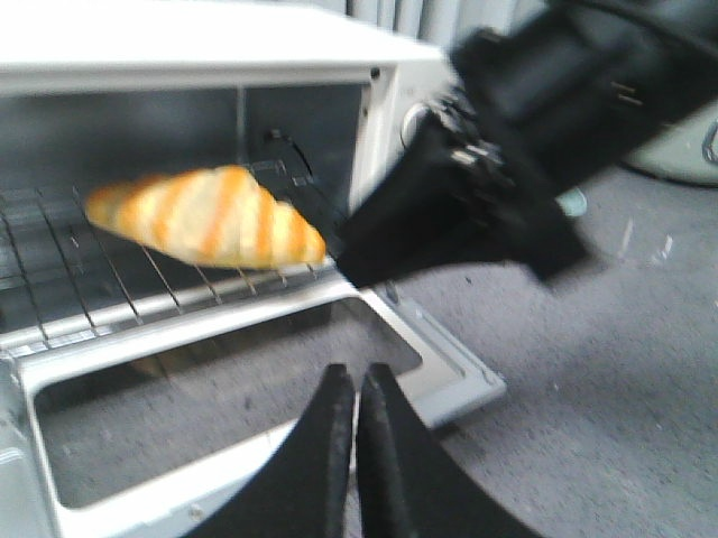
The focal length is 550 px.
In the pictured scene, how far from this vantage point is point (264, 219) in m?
0.340

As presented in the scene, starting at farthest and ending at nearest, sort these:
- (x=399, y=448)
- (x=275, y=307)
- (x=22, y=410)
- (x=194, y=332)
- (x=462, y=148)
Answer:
(x=275, y=307)
(x=194, y=332)
(x=22, y=410)
(x=462, y=148)
(x=399, y=448)

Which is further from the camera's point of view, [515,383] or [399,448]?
[515,383]

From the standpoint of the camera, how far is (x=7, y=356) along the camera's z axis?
31.6cm

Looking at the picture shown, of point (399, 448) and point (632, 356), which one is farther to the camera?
point (632, 356)

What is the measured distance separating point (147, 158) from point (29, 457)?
1.032 ft

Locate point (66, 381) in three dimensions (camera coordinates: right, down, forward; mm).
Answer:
(-187, 86, 357)

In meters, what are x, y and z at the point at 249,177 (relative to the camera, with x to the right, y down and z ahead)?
(-0.072, -0.045, 0.362)

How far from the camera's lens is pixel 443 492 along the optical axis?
0.069 m

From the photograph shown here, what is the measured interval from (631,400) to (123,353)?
1.133 feet

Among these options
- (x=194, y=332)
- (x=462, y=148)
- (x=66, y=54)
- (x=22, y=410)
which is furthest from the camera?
(x=194, y=332)

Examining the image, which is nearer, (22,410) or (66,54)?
(66,54)

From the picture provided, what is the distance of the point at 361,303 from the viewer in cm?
41.5

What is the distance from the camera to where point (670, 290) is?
1.778 ft

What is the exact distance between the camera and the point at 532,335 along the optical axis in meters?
0.456

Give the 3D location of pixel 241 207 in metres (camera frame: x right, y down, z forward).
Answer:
(-0.073, -0.024, 0.340)

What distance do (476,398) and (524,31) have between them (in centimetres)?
22.6

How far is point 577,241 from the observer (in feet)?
0.592

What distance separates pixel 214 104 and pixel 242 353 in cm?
25.8

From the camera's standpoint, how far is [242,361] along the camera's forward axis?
0.390m

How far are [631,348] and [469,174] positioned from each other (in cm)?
34.0

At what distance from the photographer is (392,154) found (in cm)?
41.3

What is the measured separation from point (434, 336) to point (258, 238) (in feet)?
0.456
